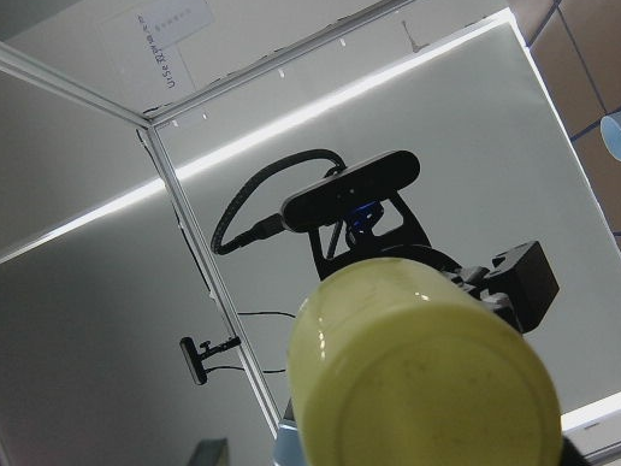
Can you tell how far pixel (199, 375) is from the camera? (in feet) Tell me briefly.
=> 5 ft, roughly.
What is the depth value of pixel (615, 98)? (in feet) Tell me briefly.
=> Looks like 3 ft.
Which is closest to the camera between pixel (188, 340) and pixel (302, 224)? Answer in a sentence.
=> Pixel (302, 224) is closer to the camera.
Which is closer to where the photo was taken from, pixel (65, 175) or pixel (484, 124)? Tell me briefly.
=> Pixel (484, 124), it seems.
